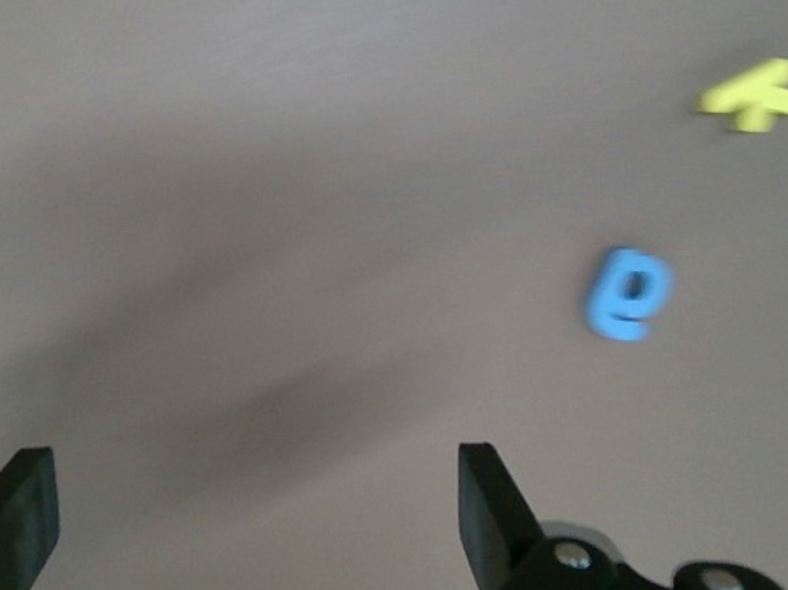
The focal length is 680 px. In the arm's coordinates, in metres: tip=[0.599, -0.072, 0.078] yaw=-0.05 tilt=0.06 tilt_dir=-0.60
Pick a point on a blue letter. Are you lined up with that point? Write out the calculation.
Blue letter: at (630, 291)
Spot straight below the gripper: (258, 334)
Offset right in the image ~ 0.139 m
Offset up in the image ~ 0.013 m
Image right, in the arm's axes = (cos(yaw), sin(yaw)) = (cos(-0.05), sin(-0.05)) = (0.999, -0.050)
Image up, in the arm's axes = (-sin(yaw), cos(yaw)) = (0.050, 0.999)
Move = offset right * image right + offset up * image up = 0.139 * (0.999, -0.050) + 0.013 * (0.050, 0.999) = (0.140, 0.006) m
New position = tip + move = (0.599, -0.072) + (0.140, 0.006) = (0.739, -0.066) m
Distance to move = sqrt(0.140**2 + 0.006**2) = 0.140 m
Lined up (within 0.02 m)? 0.140 >= 0.02, so no
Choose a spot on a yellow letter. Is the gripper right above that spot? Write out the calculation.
Yellow letter: at (758, 95)
Spot straight below the gripper: (258, 334)
Offset right in the image ~ 0.184 m
Offset up in the image ~ 0.084 m
Image right, in the arm's axes = (cos(yaw), sin(yaw)) = (cos(-0.05), sin(-0.05)) = (0.999, -0.050)
Image up, in the arm's axes = (-sin(yaw), cos(yaw)) = (0.050, 0.999)
Move = offset right * image right + offset up * image up = 0.184 * (0.999, -0.050) + 0.084 * (0.050, 0.999) = (0.188, 0.075) m
New position = tip + move = (0.599, -0.072) + (0.188, 0.075) = (0.787, 0.003) m
Distance to move = sqrt(0.188**2 + 0.075**2) = 0.202 m
Lined up (within 0.02 m)? 0.202 >= 0.02, so no
